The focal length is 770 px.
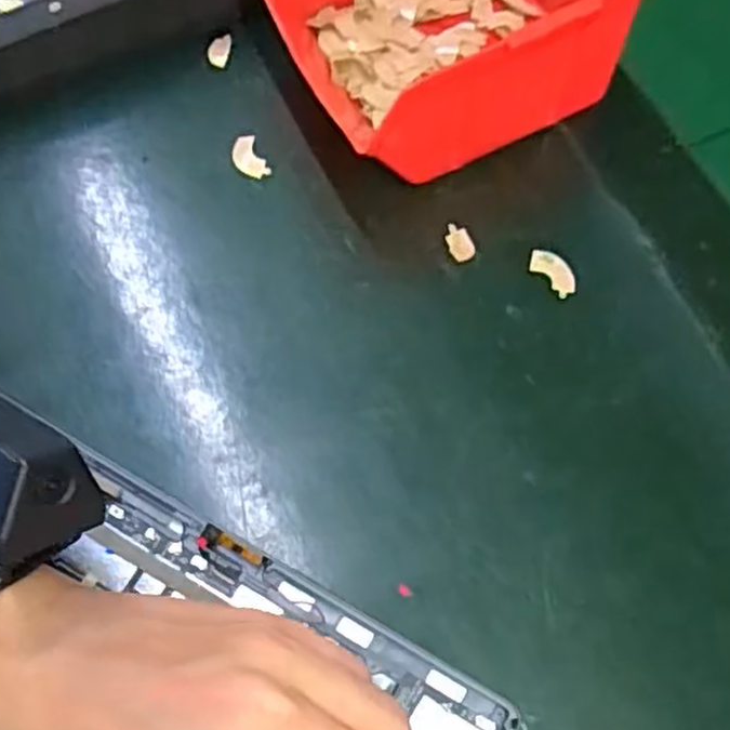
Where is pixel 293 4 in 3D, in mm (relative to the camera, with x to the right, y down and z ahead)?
(-39, -159, 416)

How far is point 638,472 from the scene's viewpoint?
33.1cm

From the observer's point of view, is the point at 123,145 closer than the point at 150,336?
No

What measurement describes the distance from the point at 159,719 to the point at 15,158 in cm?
30.6

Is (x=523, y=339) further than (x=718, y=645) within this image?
Yes

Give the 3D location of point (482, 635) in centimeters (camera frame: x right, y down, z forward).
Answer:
(4.6, 10.7, 29.4)

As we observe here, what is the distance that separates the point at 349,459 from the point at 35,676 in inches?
6.59

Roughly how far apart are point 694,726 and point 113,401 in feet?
0.874

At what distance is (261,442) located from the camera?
0.329 meters

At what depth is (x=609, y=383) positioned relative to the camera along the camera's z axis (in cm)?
35.0

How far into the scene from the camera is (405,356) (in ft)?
1.158

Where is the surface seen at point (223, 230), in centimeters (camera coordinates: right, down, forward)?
(-6.9, -5.7, 38.0)

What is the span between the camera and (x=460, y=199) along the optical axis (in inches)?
15.36

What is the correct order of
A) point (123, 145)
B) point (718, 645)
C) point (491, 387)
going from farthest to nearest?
point (123, 145) → point (491, 387) → point (718, 645)

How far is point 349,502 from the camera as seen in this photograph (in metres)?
0.315

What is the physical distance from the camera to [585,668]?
0.951 ft

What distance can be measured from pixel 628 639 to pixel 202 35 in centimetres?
34.1

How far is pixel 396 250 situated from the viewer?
37.7 cm

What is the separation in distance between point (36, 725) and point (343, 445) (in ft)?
0.584

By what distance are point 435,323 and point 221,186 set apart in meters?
0.123

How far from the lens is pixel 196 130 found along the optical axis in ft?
1.320

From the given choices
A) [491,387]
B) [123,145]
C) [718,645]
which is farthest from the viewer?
[123,145]

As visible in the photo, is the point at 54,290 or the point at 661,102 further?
the point at 661,102
